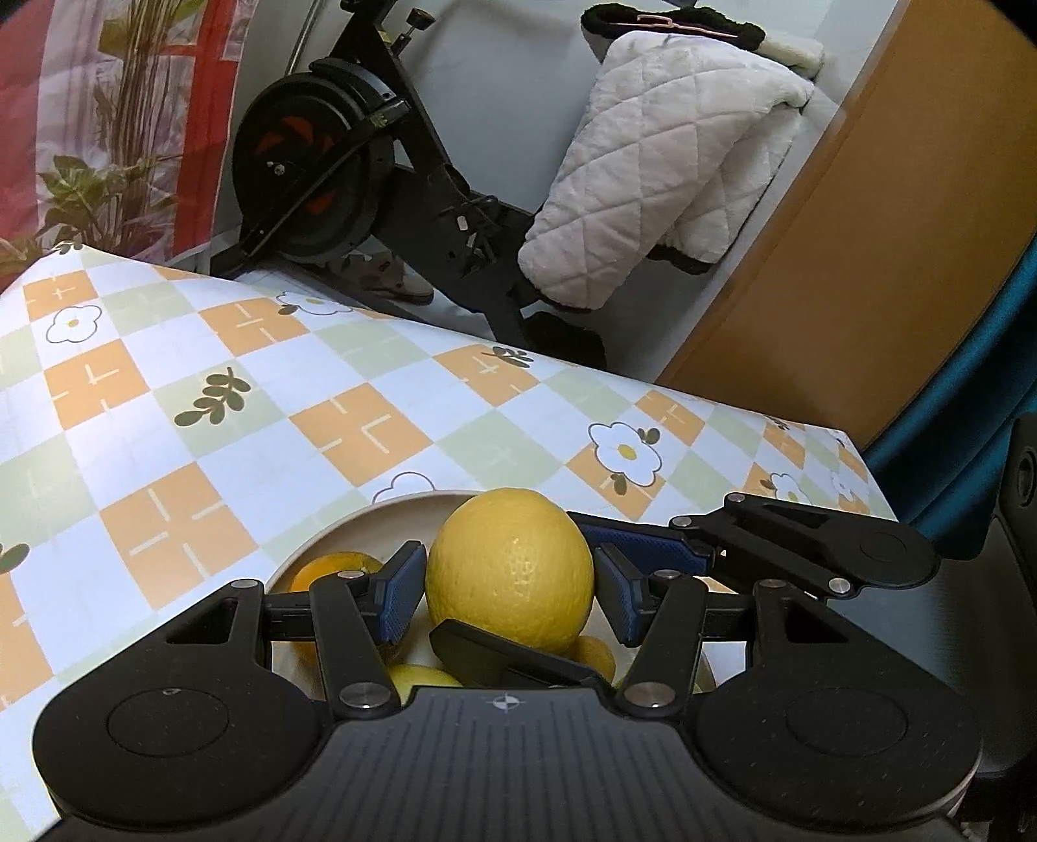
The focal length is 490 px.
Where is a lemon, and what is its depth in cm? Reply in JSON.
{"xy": [509, 568], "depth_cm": 13.4}
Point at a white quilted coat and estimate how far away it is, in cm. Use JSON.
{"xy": [689, 127], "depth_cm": 51.3}
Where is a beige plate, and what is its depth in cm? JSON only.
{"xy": [376, 530], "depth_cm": 18.3}
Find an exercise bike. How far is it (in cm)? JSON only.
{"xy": [322, 182], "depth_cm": 89.7}
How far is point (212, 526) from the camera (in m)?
0.177
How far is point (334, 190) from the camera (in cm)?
90.8
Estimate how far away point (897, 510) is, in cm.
52.0
